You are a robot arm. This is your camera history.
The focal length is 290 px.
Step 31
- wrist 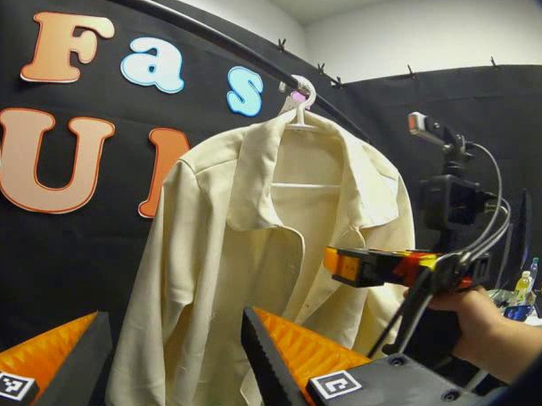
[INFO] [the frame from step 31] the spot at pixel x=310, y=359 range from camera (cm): 10
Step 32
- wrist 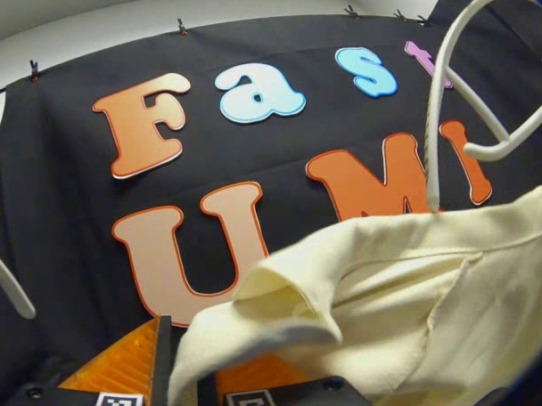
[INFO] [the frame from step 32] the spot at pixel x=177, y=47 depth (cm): 76
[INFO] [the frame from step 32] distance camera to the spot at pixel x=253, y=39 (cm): 78
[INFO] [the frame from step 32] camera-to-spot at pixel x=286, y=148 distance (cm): 67
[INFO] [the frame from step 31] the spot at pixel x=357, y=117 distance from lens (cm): 144
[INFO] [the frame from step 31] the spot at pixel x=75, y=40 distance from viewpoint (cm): 58
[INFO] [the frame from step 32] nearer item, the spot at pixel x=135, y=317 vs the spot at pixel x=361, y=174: spot at pixel x=135, y=317
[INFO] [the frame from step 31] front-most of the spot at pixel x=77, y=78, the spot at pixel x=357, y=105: spot at pixel x=77, y=78
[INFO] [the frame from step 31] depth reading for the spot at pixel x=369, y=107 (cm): 140
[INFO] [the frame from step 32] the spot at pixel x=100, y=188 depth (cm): 57
